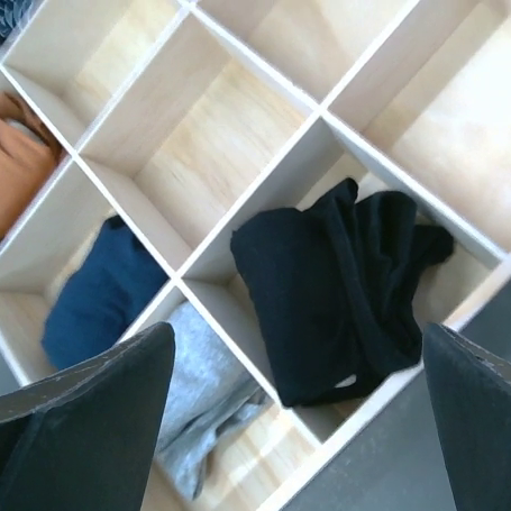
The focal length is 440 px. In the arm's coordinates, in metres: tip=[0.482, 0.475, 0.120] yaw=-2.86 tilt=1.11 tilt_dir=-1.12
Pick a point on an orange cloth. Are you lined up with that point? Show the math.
Orange cloth: pixel (3, 167)
Spot straight below the gripper: (331, 339)
Error right in the image ≈ -0.226 m
Error up in the image ≈ 0.115 m
Image right, in the arm's axes = (cos(yaw), sin(yaw)) = (cos(-2.86), sin(-2.86)) = (-0.961, -0.278)
Image up, in the arm's axes = (-sin(yaw), cos(yaw)) = (0.278, -0.961)
Move = error right × image right + error up × image up = -0.226 × (-0.961, -0.278) + 0.115 × (0.278, -0.961) = (0.249, -0.048) m
New position = tip + move = (0.482, 0.475) + (0.249, -0.048) = (0.731, 0.427) m
Distance to move = √(0.249² + (-0.048)²) = 0.254 m
Lined up (within 0.02 m)? 0.254 ≥ 0.02, so no
